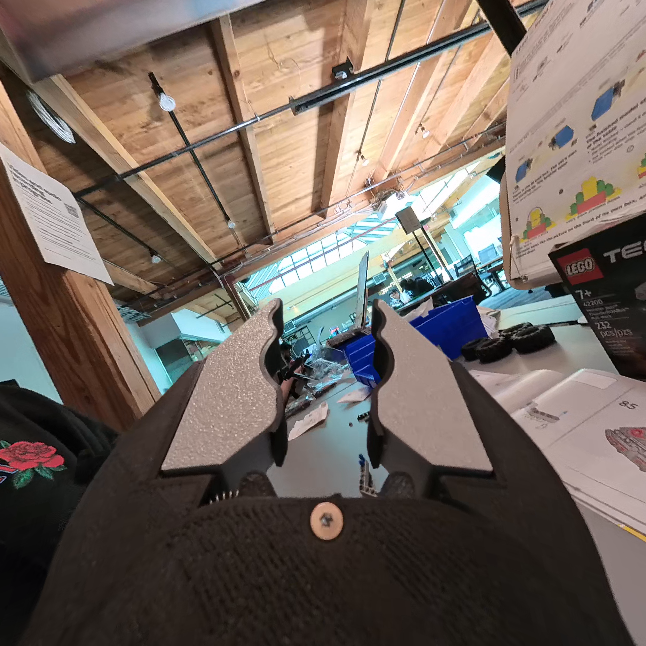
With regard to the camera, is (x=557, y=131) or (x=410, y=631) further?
(x=557, y=131)

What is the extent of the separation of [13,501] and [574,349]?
644mm

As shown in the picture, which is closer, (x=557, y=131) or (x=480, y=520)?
(x=480, y=520)

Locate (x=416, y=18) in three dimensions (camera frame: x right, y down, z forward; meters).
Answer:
(1.002, -3.250, 3.025)

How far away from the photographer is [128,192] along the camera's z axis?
3.17m

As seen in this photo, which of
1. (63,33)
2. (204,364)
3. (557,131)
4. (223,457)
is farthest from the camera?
(63,33)

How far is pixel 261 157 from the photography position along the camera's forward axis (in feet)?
12.30

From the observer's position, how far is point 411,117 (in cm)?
421.2

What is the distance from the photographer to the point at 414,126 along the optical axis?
4.90 meters

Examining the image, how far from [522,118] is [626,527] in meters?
0.58

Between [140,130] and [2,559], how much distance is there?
3414 millimetres

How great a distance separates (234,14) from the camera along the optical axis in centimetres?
219.3

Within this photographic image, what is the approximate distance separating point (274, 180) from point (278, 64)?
5.438 feet

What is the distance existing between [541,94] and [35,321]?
1304mm

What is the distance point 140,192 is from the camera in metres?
2.89

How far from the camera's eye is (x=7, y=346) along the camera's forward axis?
2.62 metres

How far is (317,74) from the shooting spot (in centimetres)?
302.0

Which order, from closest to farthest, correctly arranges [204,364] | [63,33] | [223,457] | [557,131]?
[223,457] → [204,364] → [557,131] → [63,33]

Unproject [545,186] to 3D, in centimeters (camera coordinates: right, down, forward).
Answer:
(33.7, -20.6, 42.1)

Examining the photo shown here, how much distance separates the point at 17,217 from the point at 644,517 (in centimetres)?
137.8

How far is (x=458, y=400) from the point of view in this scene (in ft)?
0.25

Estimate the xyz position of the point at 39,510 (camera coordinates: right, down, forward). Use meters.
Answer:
(-0.266, 0.177, 0.266)

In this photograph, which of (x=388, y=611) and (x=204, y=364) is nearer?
(x=388, y=611)
